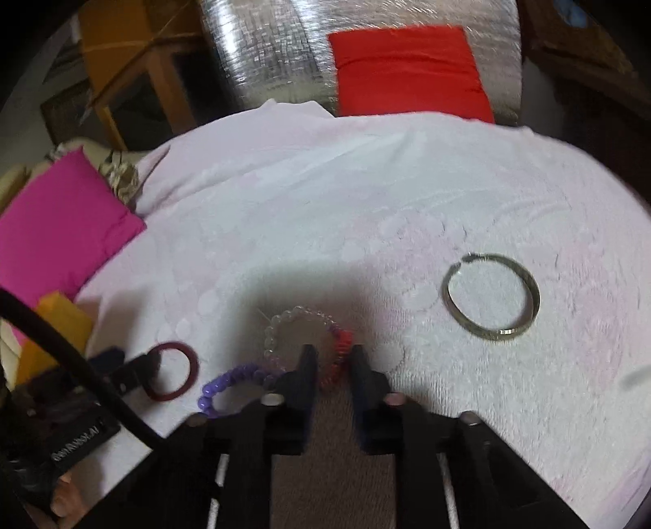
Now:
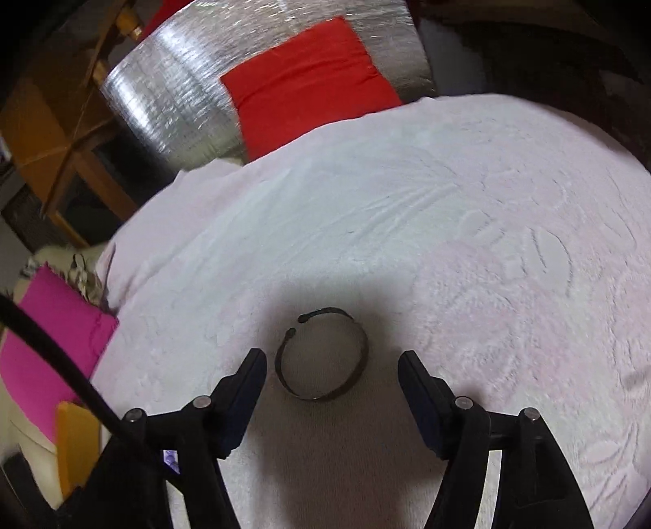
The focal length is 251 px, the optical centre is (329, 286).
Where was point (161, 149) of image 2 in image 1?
[241, 79]
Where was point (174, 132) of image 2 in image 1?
[261, 68]
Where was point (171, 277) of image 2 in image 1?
[245, 188]
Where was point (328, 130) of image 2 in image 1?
[440, 118]
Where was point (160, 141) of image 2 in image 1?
[243, 71]
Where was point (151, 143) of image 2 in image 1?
[233, 70]
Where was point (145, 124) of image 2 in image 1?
[233, 50]
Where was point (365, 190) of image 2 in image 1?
[498, 177]
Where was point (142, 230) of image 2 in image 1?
[211, 139]
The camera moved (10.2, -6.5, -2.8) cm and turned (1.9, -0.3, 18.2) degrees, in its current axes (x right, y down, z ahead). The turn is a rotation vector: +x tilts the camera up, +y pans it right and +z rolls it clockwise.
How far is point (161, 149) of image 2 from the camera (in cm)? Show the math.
Match in image 1: (241, 79)
Lens distortion: too large to triangulate
Estimated depth: about 66.1 cm
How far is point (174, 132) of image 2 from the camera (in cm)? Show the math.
Match in image 1: (261, 68)
Lens distortion: too large to triangulate
Estimated depth: about 62.6 cm
